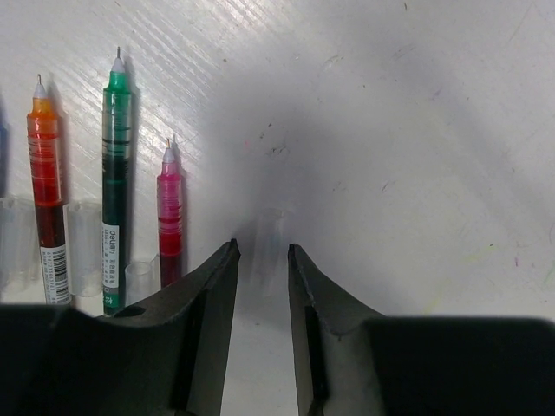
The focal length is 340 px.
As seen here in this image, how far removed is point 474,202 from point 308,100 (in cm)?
9.0

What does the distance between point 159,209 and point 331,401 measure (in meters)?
0.105

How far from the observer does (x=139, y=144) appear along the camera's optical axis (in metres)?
0.131

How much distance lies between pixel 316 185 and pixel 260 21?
66mm

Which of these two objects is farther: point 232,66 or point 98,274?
point 98,274

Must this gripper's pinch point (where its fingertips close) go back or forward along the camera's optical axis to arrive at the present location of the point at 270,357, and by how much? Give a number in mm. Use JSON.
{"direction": "forward", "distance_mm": 29}

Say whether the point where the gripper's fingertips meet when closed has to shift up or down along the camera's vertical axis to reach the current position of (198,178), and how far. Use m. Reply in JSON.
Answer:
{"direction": "up", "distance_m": 0.031}

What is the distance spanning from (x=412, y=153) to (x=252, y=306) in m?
0.101

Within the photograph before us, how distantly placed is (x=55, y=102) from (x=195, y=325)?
0.103m

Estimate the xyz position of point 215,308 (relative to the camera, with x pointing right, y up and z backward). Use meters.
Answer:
(-0.017, -0.027, -0.095)

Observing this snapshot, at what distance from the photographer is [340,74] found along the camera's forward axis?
0.128 metres

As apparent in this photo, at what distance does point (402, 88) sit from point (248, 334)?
133mm

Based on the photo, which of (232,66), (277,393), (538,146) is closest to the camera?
(232,66)

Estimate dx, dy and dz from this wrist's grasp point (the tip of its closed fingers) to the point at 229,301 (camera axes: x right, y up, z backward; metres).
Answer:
(-0.011, -0.015, 0.028)

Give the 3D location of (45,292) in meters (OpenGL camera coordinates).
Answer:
(-0.100, -0.036, -0.145)

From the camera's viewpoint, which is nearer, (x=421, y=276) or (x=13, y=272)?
(x=13, y=272)

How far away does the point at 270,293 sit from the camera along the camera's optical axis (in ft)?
0.533

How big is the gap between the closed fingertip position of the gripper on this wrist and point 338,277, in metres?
0.041

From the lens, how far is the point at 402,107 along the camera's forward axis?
0.134 metres

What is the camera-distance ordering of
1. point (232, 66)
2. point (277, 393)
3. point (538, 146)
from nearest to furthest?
point (232, 66) < point (538, 146) < point (277, 393)

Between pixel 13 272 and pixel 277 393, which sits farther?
pixel 277 393

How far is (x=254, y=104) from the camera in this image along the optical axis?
12.9 cm

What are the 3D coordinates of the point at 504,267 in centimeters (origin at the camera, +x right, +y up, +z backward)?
(11.4, -2.9, -16.8)

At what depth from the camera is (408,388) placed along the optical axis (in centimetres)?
3.0

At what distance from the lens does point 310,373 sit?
0.055 m

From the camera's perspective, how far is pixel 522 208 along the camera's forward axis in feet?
0.512

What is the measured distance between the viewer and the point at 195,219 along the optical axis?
145 millimetres
